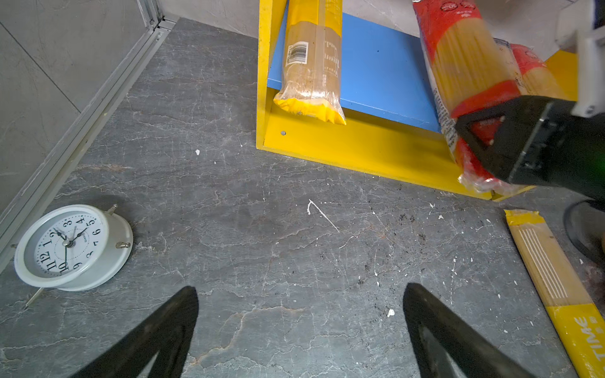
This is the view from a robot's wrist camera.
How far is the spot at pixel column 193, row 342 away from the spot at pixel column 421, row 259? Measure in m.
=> 0.347
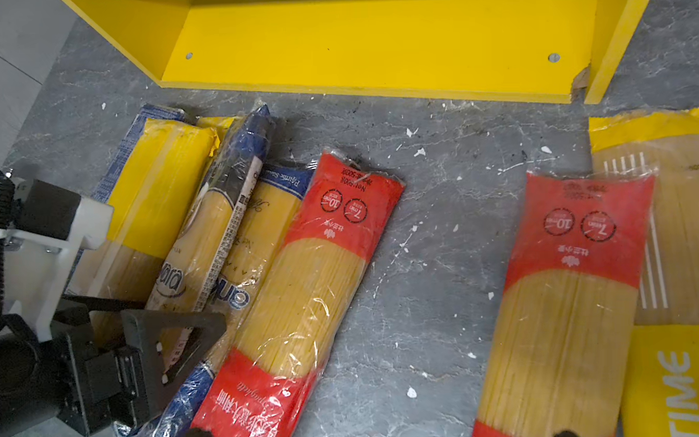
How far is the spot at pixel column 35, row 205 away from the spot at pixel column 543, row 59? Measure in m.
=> 0.398
